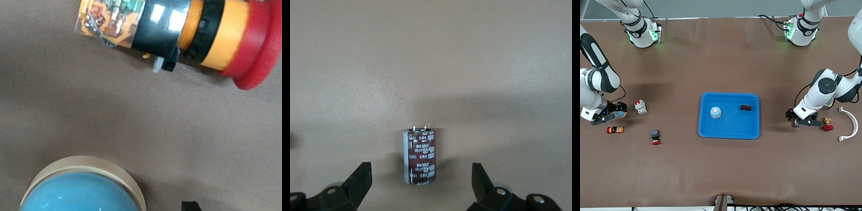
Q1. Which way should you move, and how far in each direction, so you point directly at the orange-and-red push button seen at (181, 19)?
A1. right 3.6 centimetres; up 9.3 centimetres

